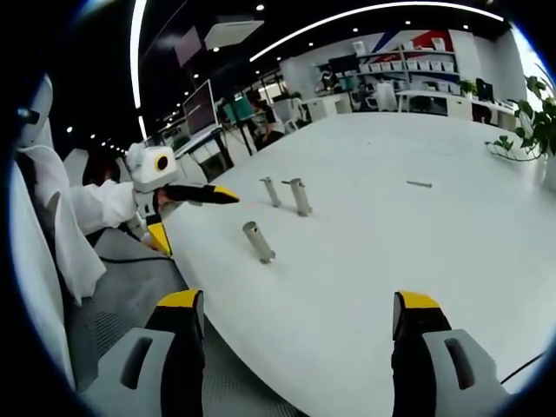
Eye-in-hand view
In this photo, of the surface at (171, 188) and the surface at (197, 110), the one closer to the camera is the surface at (171, 188).
The distance from the surface at (369, 298) to the surface at (197, 110) is 1031 mm.
The surface at (369, 298) lies at roughly 168 mm from the camera.
From the viewpoint of this photo, the surface at (228, 326) is 187 mm away.
The range from the camera to the surface at (371, 158) is 419 mm.
The surface at (212, 205) and the surface at (333, 91) differ in depth, and the closer of them is the surface at (212, 205).
Measured point to point, the surface at (171, 188) and the surface at (333, 91) are 4528 mm apart.
The real-world distance between the surface at (228, 326) and the surface at (371, 158) is approximately 459 mm.
